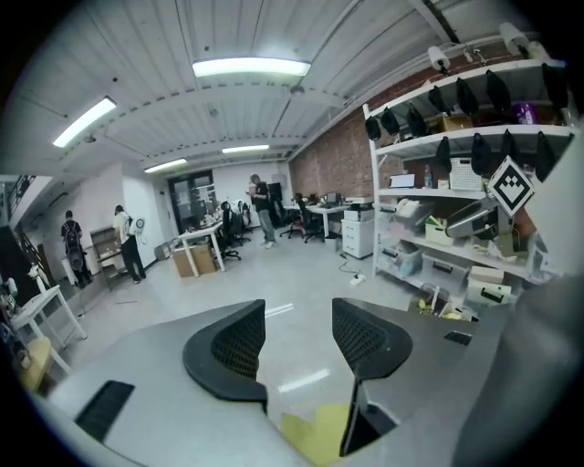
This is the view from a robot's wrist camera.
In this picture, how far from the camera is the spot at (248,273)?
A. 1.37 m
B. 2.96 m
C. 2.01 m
C

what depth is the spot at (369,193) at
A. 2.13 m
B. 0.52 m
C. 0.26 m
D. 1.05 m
A

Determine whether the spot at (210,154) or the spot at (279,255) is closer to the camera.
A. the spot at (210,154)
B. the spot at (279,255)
B

